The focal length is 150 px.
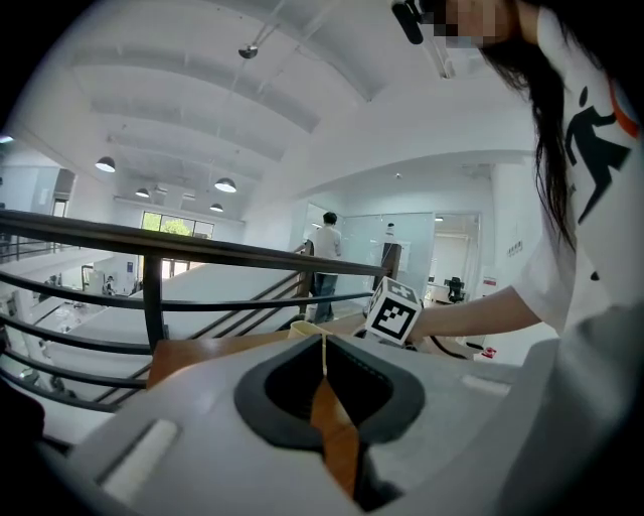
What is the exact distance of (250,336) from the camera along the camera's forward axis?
42.8 centimetres

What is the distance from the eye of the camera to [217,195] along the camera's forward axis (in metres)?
4.82

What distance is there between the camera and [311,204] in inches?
142.52

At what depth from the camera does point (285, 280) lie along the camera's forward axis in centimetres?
225.8

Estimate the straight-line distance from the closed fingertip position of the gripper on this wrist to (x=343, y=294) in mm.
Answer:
930

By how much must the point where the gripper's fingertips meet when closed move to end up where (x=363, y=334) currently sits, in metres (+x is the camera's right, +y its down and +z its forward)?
(0.072, 0.095, 0.163)

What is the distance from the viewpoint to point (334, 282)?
2130 mm

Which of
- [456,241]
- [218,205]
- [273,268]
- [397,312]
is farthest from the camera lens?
[218,205]

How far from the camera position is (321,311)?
80.72 inches

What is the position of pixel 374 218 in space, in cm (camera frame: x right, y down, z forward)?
(128.3, -98.5, 355.3)

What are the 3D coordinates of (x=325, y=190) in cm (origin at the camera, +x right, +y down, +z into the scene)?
(4.8, -111.5, 238.9)

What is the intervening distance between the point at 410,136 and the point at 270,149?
10.972ft

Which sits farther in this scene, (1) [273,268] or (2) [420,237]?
(2) [420,237]

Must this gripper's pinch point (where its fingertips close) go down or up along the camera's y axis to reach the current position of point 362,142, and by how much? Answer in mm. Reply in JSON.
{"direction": "up", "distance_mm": 1554}

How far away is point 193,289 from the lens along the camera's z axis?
1.43 m

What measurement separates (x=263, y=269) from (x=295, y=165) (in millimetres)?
2232

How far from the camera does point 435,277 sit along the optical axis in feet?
13.73

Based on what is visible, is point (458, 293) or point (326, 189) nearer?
point (326, 189)

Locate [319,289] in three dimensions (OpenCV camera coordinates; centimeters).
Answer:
(-4.5, 45.3, 213.9)

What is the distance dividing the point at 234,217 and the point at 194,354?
6248mm

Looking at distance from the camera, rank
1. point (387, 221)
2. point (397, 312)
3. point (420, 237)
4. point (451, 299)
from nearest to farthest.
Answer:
point (397, 312), point (420, 237), point (387, 221), point (451, 299)

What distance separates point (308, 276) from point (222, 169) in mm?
4240

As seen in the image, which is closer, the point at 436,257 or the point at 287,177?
the point at 287,177

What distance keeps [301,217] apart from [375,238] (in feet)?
5.97

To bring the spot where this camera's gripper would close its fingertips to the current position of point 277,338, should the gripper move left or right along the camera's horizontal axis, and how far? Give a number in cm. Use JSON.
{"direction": "left", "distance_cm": 15.6}

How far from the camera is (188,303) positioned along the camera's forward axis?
1.337 ft

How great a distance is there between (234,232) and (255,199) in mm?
1717
